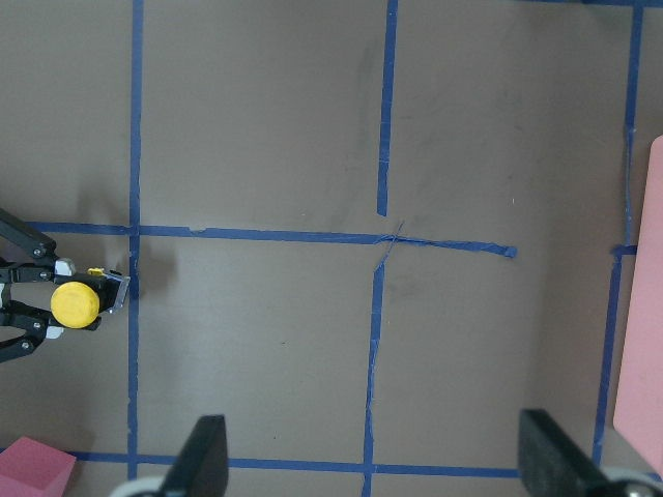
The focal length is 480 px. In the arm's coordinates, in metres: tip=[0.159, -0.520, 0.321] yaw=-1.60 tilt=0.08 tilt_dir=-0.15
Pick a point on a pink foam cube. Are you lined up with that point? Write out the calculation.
Pink foam cube: pixel (35, 470)
Going straight down, the gripper lands at: (346, 299)
Error right in the picture ≈ -0.300 m
Error up in the picture ≈ -0.154 m
Picture right, in the arm's axes = (cos(yaw), sin(yaw)) = (cos(-1.60), sin(-1.60)) = (-0.029, -1.000)
Picture up, in the arm's axes = (-sin(yaw), cos(yaw)) = (1.000, -0.029)
Move = error right · picture right + error up · picture up = -0.300 · (-0.029, -1.000) + (-0.154) · (1.000, -0.029) = (-0.145, 0.304) m
New position = tip + move = (0.159, -0.520) + (-0.145, 0.304) = (0.014, -0.216) m
Distance to move = √((-0.145)² + 0.304²) = 0.337 m
Lined up (within 0.02 m)? 0.337 ≥ 0.02, so no
